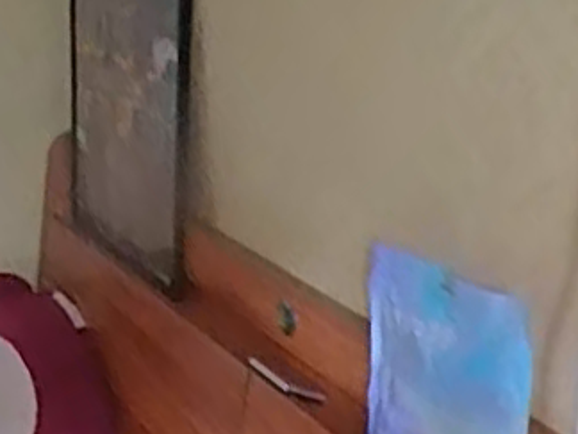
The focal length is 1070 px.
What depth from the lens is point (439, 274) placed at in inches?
39.35

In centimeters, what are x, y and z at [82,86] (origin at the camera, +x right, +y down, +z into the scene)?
(-36.2, -22.9, 189.6)

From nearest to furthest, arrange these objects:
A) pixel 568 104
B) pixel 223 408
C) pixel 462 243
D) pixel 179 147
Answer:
pixel 568 104
pixel 462 243
pixel 223 408
pixel 179 147

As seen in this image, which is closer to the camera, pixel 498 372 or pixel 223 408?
pixel 498 372

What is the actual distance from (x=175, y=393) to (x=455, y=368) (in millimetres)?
627

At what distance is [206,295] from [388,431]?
0.534m

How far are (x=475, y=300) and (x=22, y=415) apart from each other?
0.941 metres

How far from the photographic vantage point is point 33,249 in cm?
218.2

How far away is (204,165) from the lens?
1.803m

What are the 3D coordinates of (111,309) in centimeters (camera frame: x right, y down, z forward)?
(-26.2, 13.7, 158.8)

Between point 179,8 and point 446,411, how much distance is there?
33.72 inches

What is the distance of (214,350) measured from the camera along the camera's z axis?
1494 millimetres

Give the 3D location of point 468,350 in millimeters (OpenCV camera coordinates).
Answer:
(168, 126, 999)

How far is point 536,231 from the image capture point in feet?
3.062

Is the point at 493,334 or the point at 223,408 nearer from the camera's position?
the point at 493,334

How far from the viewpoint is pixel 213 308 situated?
5.166 ft

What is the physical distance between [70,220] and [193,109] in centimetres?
49.2

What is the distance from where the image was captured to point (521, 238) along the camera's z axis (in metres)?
0.944

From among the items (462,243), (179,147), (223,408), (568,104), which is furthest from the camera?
(179,147)

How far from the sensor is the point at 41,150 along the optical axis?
79.46 inches

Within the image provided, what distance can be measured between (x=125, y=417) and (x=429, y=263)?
78.0 centimetres

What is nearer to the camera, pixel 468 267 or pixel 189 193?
pixel 468 267

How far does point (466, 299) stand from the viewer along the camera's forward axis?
98.5 cm
